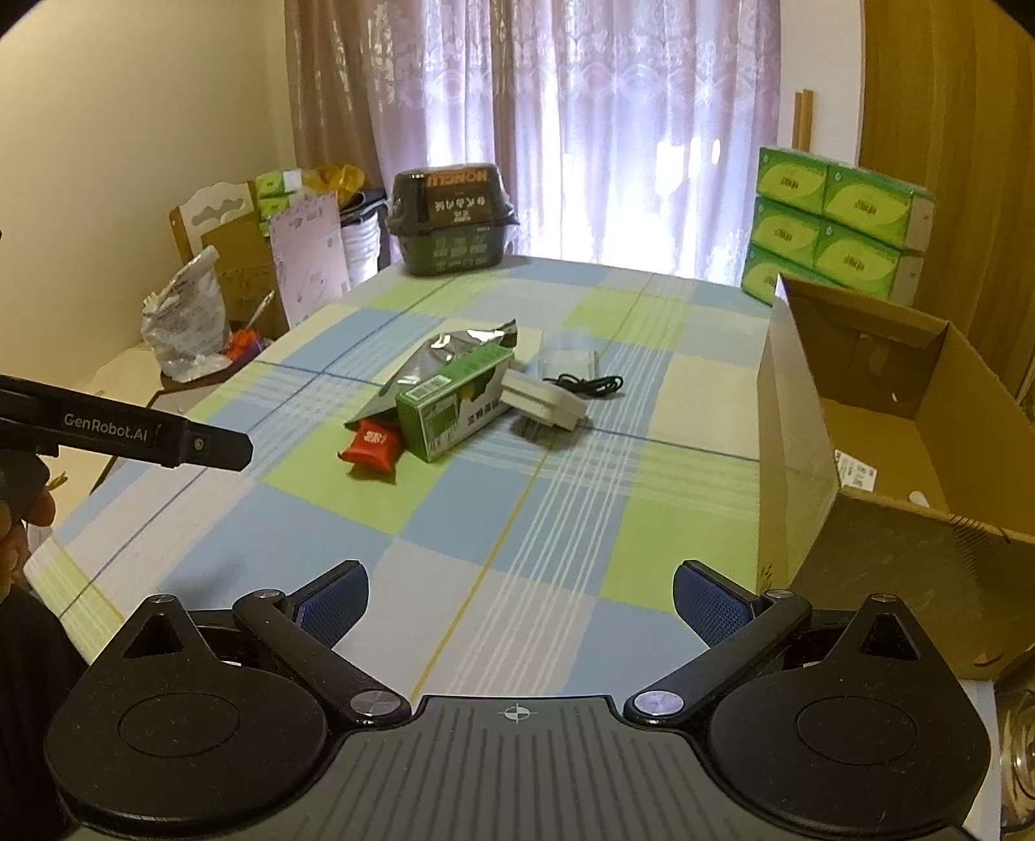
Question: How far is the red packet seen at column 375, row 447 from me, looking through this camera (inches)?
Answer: 15.0 inches

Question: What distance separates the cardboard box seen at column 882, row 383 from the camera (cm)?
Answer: 41.3 centimetres

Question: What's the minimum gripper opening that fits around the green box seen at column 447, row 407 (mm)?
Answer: 62 millimetres

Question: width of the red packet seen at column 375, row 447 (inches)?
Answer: 1.6 inches

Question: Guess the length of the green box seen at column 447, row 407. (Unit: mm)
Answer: 106 millimetres

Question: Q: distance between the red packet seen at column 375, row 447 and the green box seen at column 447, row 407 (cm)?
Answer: 6.7 centimetres

